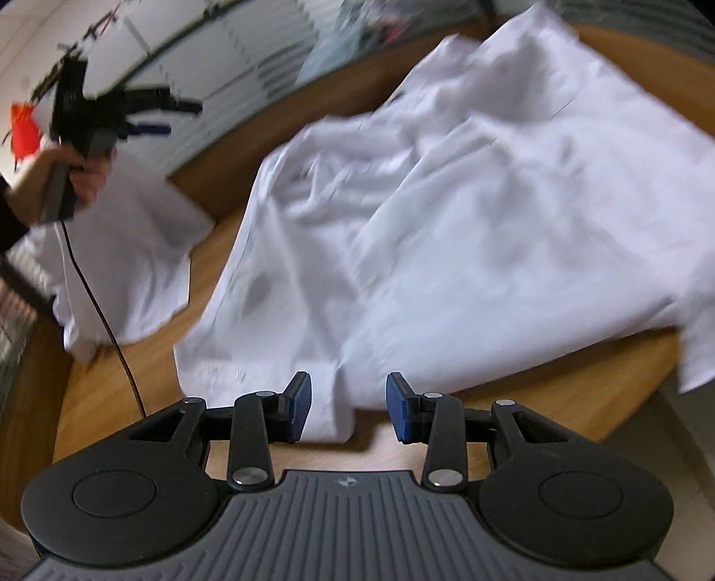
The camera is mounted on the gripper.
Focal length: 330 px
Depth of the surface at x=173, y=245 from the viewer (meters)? About 0.523 m.
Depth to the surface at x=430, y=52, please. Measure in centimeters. That's 47.7 cm.
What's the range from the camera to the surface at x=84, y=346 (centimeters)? It's roughly 46.0 cm from the lens.
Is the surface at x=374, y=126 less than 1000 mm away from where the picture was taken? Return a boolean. True
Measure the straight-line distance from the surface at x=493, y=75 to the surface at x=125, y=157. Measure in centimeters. I get 59.2 cm.
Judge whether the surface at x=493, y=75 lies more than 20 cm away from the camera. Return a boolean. True
